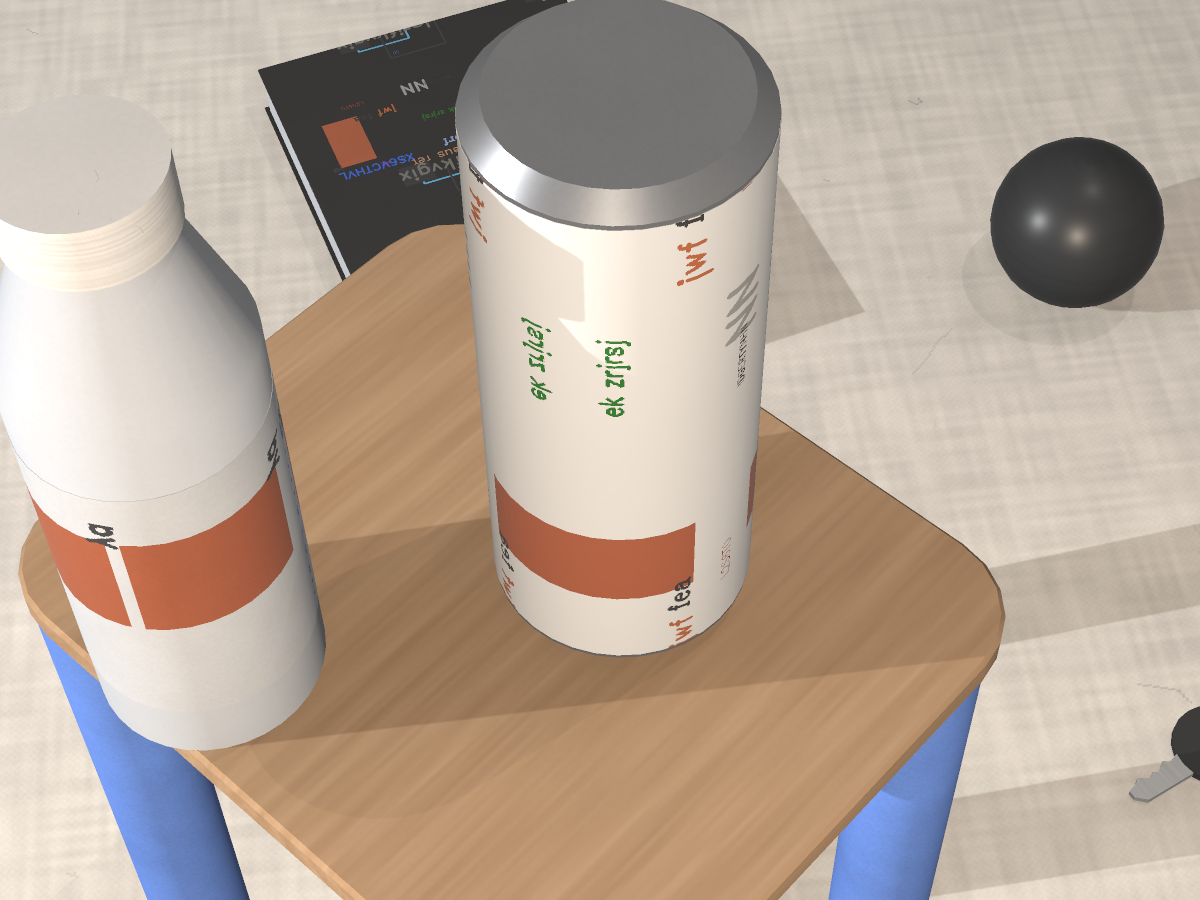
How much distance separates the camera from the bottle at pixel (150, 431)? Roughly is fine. 36 centimetres
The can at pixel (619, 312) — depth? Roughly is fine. 36 centimetres
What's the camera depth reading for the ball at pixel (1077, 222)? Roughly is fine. 72 centimetres
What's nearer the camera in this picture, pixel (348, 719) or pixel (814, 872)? pixel (348, 719)
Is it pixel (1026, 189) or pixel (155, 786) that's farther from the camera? pixel (1026, 189)
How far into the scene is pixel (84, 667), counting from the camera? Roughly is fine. 45 centimetres
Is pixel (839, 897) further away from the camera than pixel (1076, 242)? no
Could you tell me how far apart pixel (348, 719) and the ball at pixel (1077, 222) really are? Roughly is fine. 38 centimetres
